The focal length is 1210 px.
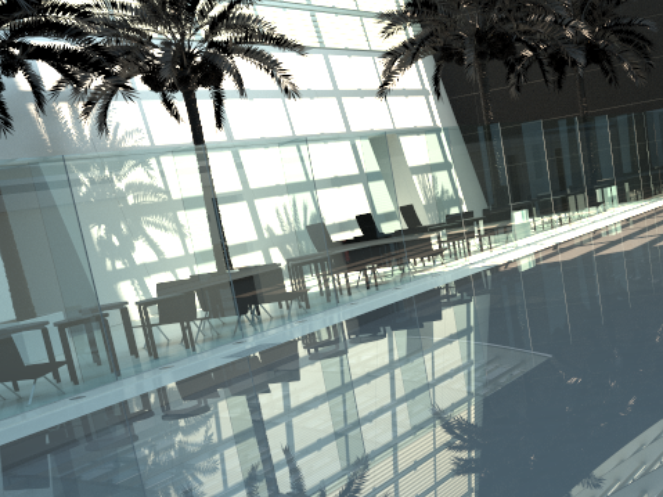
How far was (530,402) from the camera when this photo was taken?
9.15 metres

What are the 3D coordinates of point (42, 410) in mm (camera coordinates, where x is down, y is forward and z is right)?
(1766, 13463, -3144)

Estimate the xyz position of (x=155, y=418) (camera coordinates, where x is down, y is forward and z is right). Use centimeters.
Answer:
(162, 1171, -169)

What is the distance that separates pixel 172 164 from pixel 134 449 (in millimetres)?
6985

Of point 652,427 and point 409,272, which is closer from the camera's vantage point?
point 652,427

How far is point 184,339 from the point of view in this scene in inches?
639

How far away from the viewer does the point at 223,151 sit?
17.7 m

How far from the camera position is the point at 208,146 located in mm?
17435

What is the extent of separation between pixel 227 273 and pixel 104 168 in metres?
2.61

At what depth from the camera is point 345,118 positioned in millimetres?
35761

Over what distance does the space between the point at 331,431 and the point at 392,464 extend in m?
1.62

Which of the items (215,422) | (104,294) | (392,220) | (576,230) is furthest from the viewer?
(576,230)

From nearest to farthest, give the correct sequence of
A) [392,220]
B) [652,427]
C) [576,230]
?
1. [652,427]
2. [392,220]
3. [576,230]

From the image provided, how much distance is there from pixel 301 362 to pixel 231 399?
2.07 metres

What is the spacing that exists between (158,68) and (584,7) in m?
19.8

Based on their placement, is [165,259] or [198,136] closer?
[165,259]

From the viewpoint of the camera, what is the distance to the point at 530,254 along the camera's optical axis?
24862 mm

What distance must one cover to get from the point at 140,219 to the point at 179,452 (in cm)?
653

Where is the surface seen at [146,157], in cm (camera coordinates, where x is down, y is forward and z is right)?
(-108, 1619, -231)

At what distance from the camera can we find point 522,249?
26.2m

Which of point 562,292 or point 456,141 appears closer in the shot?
point 562,292

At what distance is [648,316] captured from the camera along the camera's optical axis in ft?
41.8

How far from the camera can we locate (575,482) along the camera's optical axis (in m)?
6.56
